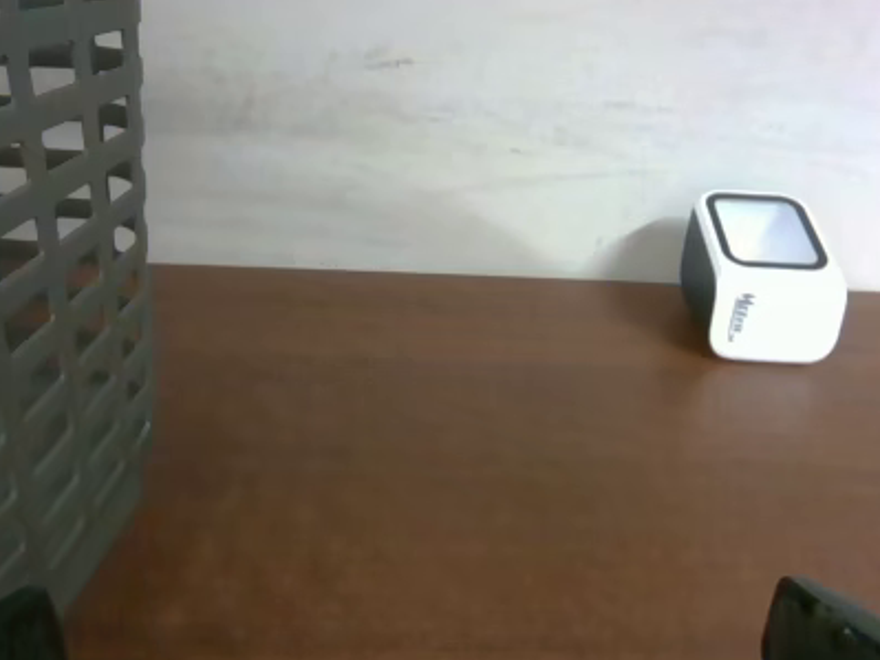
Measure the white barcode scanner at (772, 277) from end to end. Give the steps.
Real size ≈ 11.2 cm
Edge pixels: (680, 273), (843, 281)
Apparent size = sqrt((843 - 680)^2 + (281 - 273)^2) = 163 px
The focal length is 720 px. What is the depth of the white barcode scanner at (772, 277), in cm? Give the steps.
Depth = focal length * real size / apparent size = 720 * 11.2 / 163 = 49.5 cm
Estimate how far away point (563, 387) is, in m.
0.47
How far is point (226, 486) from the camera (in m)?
0.38
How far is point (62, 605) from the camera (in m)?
0.29
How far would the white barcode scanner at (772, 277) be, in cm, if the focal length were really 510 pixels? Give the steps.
Depth = focal length * real size / apparent size = 510 * 11.2 / 163 = 35.0 cm
